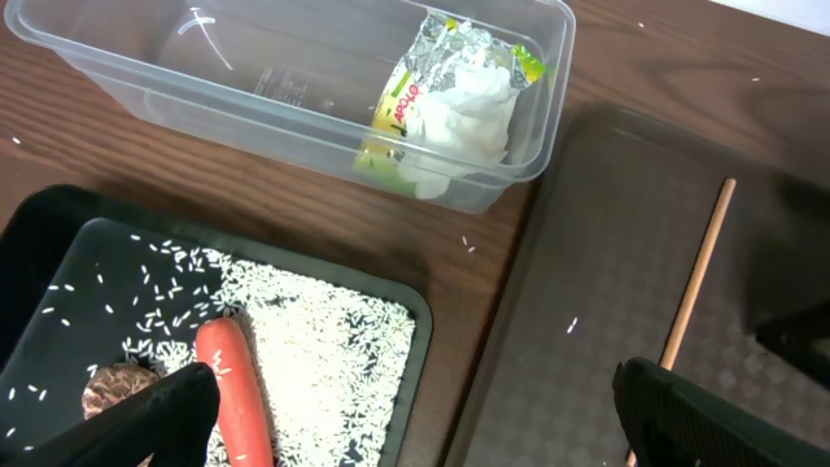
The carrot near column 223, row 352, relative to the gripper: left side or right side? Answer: left
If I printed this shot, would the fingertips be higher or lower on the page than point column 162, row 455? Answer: higher
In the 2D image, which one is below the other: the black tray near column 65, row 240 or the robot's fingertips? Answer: the robot's fingertips
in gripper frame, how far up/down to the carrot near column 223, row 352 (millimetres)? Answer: down by 105 millimetres
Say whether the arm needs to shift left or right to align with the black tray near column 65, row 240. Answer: left
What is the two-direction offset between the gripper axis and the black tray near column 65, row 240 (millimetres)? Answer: left by 244 millimetres, down by 59 millimetres
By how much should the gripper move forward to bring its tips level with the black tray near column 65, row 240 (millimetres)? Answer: 185 millimetres
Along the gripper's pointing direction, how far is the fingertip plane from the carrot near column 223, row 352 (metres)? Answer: 0.13 metres
